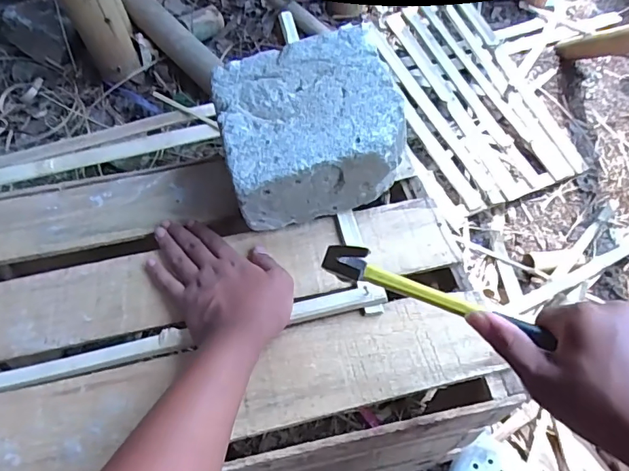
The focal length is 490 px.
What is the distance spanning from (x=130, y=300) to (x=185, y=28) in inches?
30.13

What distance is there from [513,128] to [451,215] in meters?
0.27

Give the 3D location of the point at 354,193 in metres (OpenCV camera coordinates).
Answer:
(0.042, -0.045, 0.517)

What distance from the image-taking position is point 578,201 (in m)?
0.96

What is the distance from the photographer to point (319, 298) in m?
0.48

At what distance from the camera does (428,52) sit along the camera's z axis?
105.0 centimetres

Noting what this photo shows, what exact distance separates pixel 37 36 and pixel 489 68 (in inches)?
38.59

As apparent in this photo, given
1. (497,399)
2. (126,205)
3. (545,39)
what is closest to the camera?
(497,399)

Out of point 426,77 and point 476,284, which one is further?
point 426,77

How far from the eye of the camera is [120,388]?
455 millimetres

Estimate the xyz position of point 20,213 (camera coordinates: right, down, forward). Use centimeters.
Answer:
(-34.6, -2.6, 57.0)

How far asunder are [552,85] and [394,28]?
1.264 ft

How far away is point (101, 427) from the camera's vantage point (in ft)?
1.43

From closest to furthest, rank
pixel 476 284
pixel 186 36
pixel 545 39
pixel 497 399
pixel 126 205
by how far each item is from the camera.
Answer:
pixel 497 399
pixel 126 205
pixel 476 284
pixel 186 36
pixel 545 39

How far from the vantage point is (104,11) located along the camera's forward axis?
0.94 metres

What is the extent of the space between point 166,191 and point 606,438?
48.7cm

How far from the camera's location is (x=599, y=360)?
28.5 cm

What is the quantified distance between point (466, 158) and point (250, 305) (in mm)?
683

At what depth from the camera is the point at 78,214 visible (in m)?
0.57

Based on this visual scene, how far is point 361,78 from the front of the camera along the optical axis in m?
0.52

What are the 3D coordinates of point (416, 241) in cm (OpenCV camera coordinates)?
(11.2, 0.7, 53.0)

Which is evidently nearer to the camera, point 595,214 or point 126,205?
point 126,205

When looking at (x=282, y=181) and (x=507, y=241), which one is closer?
(x=282, y=181)
